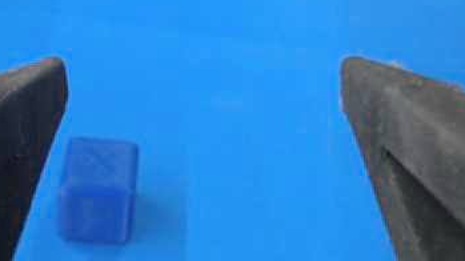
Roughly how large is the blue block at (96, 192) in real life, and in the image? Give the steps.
Actual size: about 5.3 cm
Opposite edges: (93, 241), (101, 140)
Apparent size = sqrt((101 - 93)^2 + (241 - 140)^2) = 101 px
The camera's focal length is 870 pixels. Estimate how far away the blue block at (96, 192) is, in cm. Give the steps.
Distance from the camera = focal length * actual size / apparent size = 870 * 5.3 / 101 = 45.7 cm
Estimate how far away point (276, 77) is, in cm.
58.4
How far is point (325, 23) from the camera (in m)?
0.636
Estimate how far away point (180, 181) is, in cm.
50.1
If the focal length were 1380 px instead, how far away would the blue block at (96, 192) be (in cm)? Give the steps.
Distance from the camera = focal length * actual size / apparent size = 1380 * 5.3 / 101 = 72.4 cm
